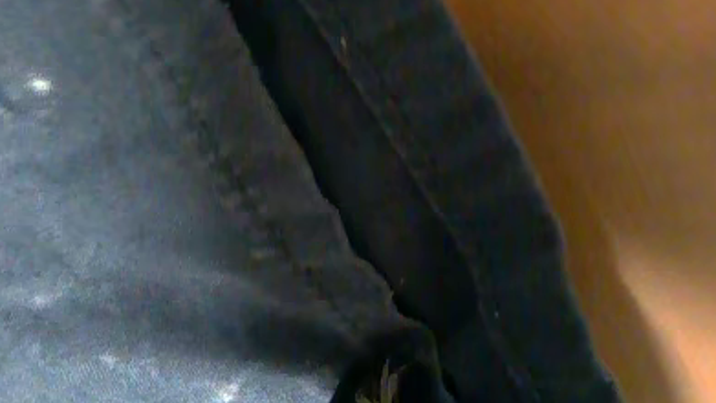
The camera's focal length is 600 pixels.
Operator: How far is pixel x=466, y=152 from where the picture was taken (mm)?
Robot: Looks like 84 mm.
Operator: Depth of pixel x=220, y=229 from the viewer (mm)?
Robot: Looks like 92 mm.
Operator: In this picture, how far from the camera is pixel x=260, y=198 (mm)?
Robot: It's 91 mm away.
